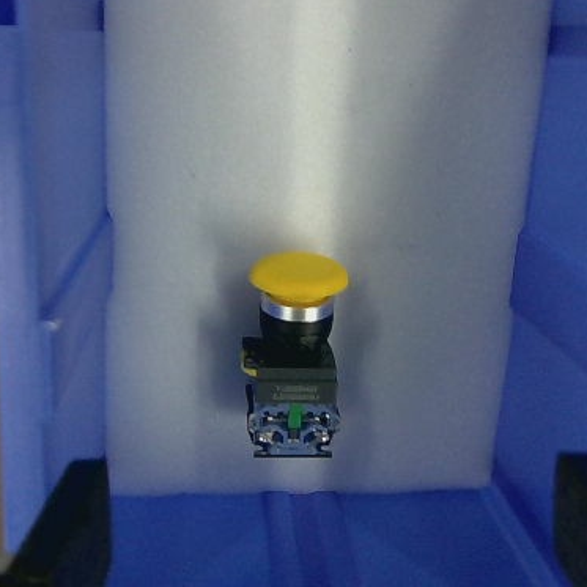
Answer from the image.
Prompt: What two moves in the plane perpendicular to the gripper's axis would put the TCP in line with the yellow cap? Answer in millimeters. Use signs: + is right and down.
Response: (-3, -10)

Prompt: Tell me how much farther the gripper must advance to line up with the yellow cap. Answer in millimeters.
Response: 158

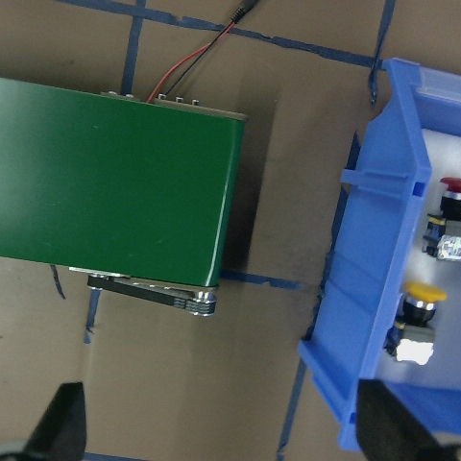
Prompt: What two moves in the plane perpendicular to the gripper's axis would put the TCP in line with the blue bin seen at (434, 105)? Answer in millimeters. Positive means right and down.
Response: (206, -141)

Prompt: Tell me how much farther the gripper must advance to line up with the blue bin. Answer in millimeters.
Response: 249

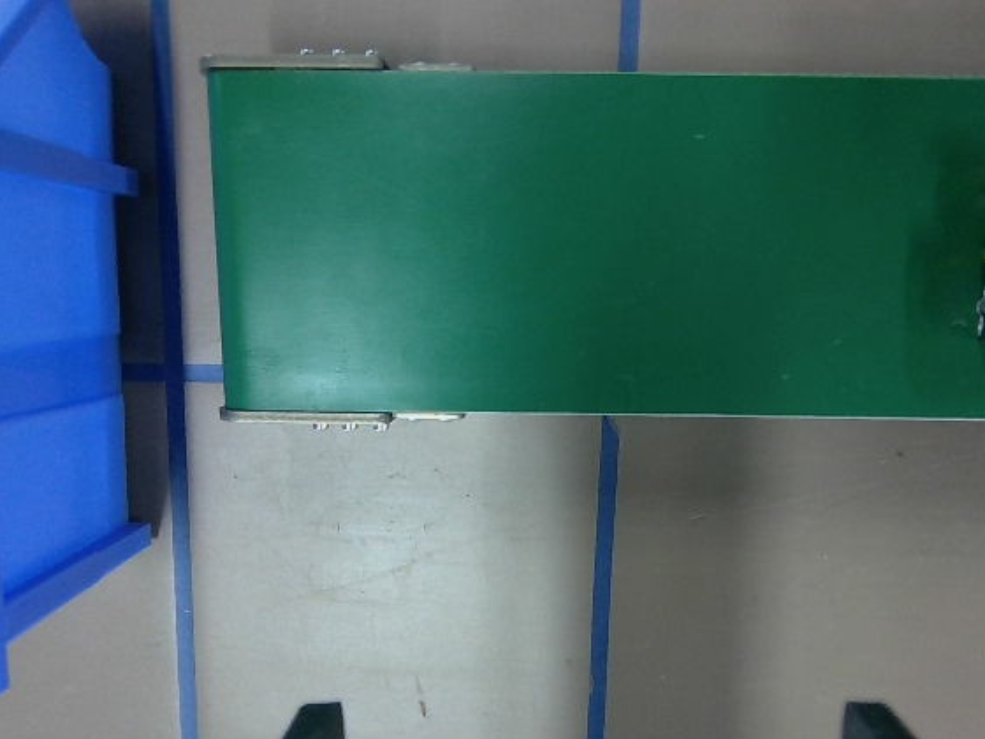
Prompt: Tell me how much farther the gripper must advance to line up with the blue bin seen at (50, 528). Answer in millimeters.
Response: 217

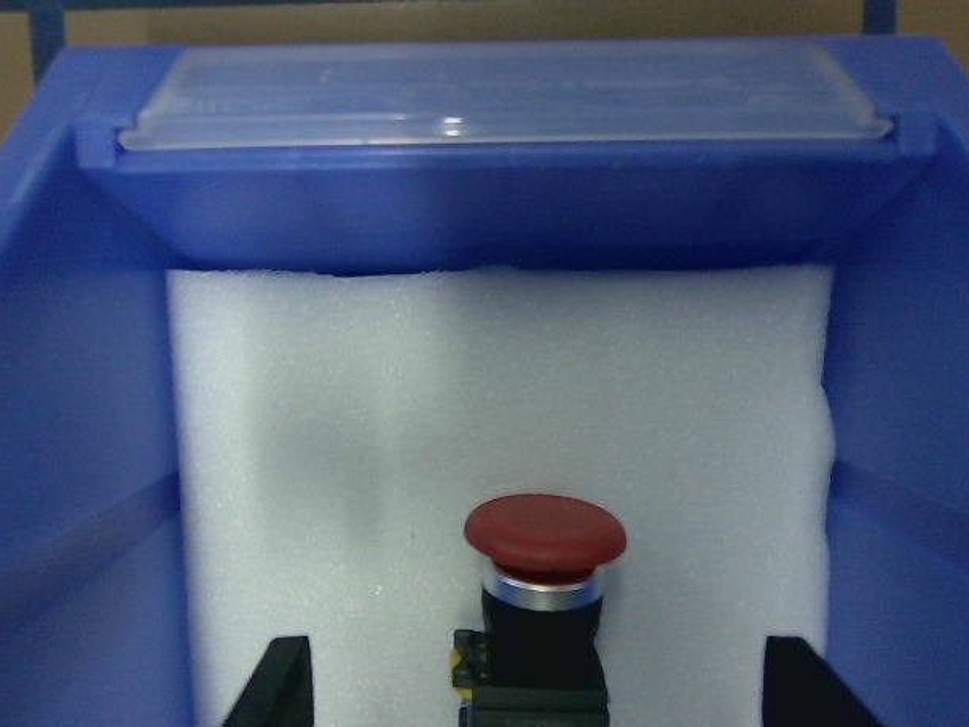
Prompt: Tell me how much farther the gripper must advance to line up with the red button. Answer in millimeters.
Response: 13

